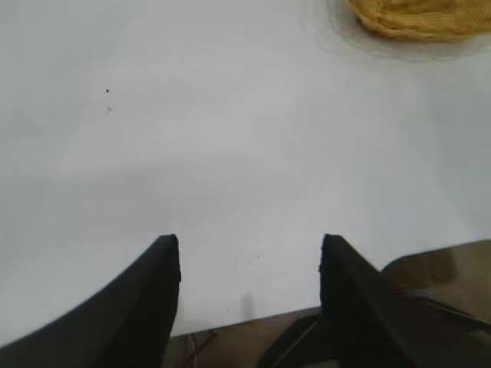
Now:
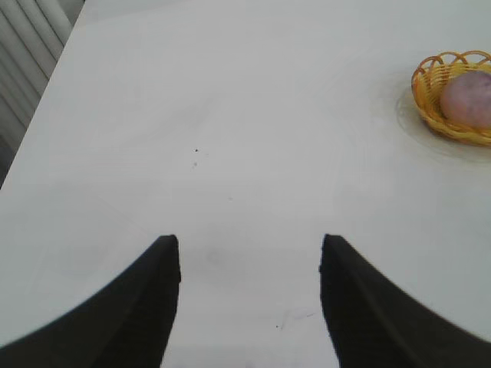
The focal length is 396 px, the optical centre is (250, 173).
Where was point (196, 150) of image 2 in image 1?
[107, 91]
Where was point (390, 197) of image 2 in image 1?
[329, 114]
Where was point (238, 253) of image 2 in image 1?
[176, 203]
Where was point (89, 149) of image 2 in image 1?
out of view
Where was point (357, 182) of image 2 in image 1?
[293, 102]
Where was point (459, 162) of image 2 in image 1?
[397, 64]
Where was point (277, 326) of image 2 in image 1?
[228, 273]
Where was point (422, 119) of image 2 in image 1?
[356, 17]
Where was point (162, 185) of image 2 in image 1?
[75, 139]
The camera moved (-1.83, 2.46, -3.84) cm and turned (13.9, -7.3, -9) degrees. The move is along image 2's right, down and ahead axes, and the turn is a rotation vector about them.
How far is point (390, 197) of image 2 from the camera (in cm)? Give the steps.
Match in image 1: (329, 114)
Lens distortion: small
With the camera's turn undone = (329, 114) rotated by (-13.9, 7.3, 9) degrees = (384, 228)
Disparity in y = 228 - 197 = 31 px
Pixels from centre = 228 - 173 = 55 px
Depth = (focal length × move down - pixels from centre × move ahead) / disparity = (396 × 2.46 - 55 × (-3.84)) / 31 = (974.16 - (-211.2)) / 31 = 1185.36 / 31 = 38.2 cm
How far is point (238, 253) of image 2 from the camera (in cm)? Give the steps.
Match in image 1: (176, 203)
Lens distortion: small
With the camera's turn undone = (176, 203) rotated by (-13.9, 7.3, 9) degrees = (214, 293)
Disparity in y = 293 - 253 = 40 px
Pixels from centre = 293 - 173 = 120 px
Depth = (focal length × move down - pixels from centre × move ahead) / disparity = (396 × 2.46 - 120 × (-3.84)) / 40 = (974.16 - (-460.8)) / 40 = 1434.96 / 40 = 35.9 cm
